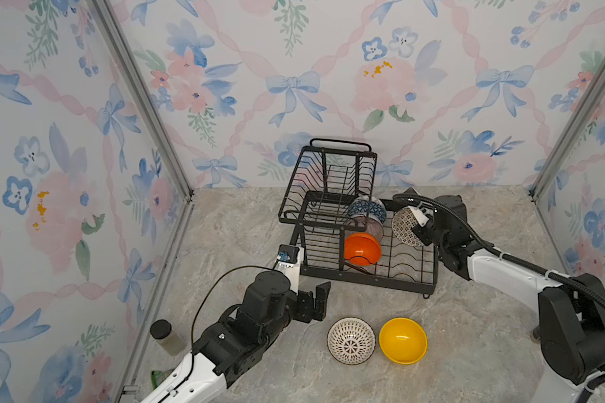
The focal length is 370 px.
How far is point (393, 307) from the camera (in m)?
0.969
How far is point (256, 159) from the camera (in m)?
1.166
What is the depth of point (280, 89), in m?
0.992
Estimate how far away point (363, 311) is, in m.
0.956
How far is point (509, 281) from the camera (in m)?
0.604
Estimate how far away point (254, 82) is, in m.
0.974
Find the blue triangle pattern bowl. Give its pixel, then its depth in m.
(369, 205), 1.112 m
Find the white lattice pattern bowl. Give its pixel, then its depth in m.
(351, 338), 0.896 m
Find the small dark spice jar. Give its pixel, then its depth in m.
(160, 329), 0.823 m
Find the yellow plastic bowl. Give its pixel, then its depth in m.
(403, 341), 0.869 m
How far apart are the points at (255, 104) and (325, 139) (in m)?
0.229
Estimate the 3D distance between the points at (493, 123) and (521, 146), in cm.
13.9
